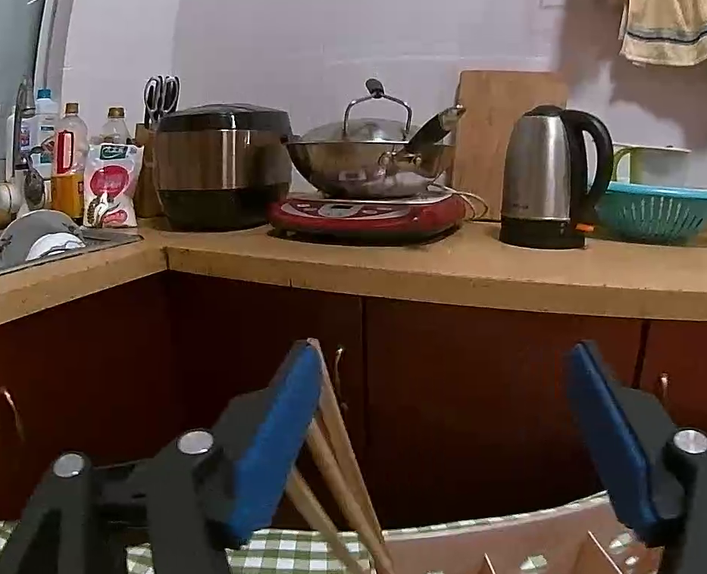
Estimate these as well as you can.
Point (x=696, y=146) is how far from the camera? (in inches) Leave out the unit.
32.7
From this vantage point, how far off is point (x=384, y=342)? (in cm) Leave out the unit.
62.2
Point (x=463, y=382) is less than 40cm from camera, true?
No
